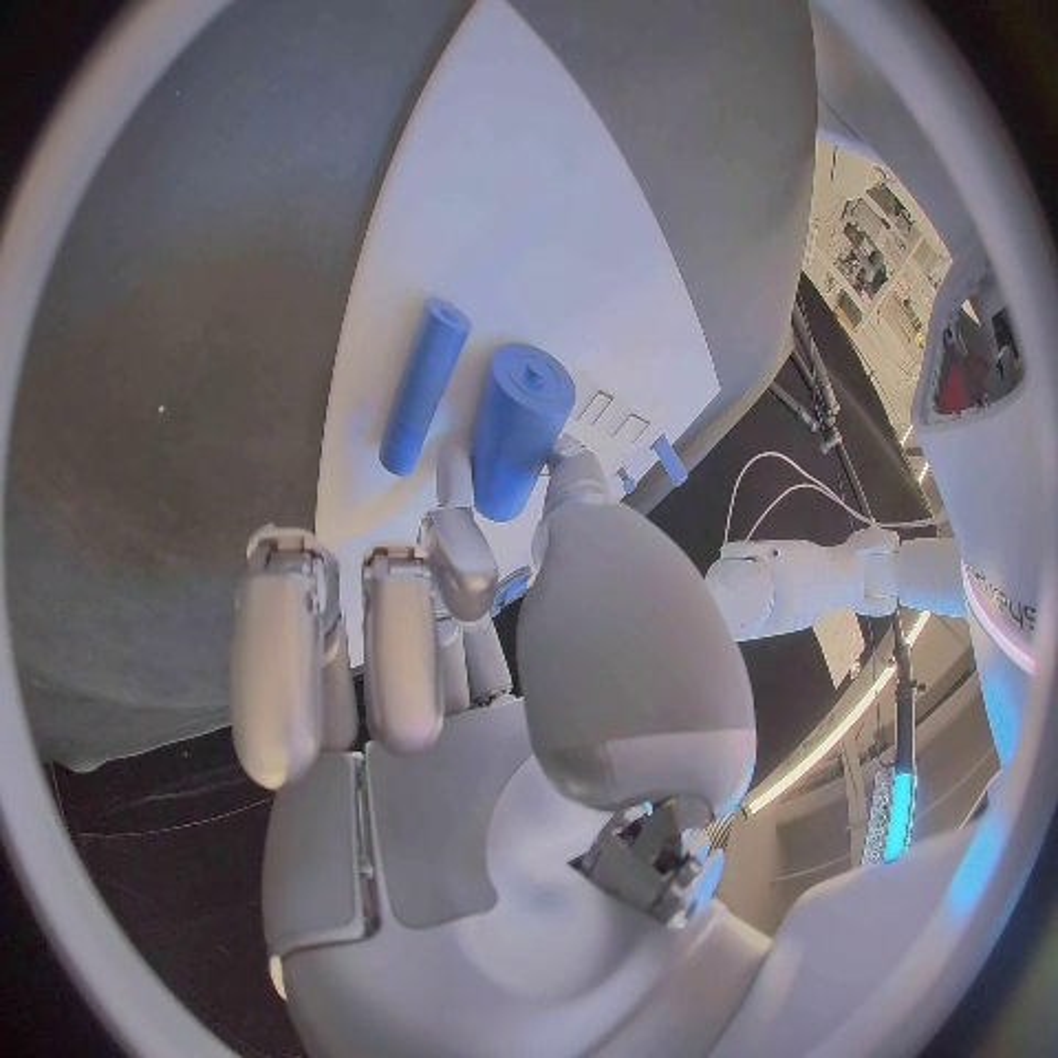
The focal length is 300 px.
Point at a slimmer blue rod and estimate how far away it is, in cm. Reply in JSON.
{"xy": [424, 386], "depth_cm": 8.2}
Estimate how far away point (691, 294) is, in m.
0.134
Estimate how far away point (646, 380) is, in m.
0.179
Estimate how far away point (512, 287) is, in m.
0.086
